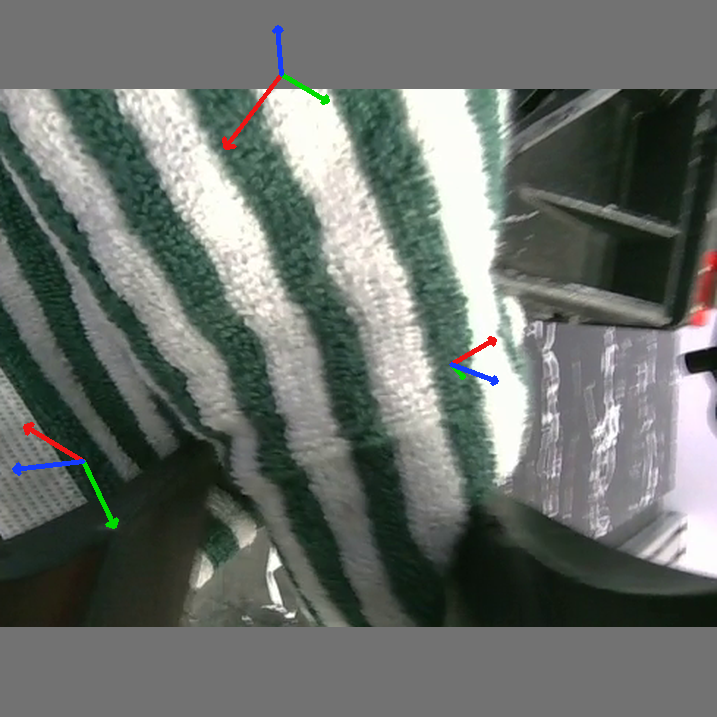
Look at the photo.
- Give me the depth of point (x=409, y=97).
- ~7.6 cm
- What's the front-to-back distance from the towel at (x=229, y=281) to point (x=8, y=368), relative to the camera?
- ~3.7 cm
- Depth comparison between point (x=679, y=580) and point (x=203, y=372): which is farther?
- point (x=203, y=372)
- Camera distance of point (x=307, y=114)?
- ~7.5 cm
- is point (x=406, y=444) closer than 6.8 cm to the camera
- no
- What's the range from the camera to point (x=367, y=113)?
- ~7.6 cm
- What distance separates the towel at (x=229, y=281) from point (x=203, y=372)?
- ~1.7 cm
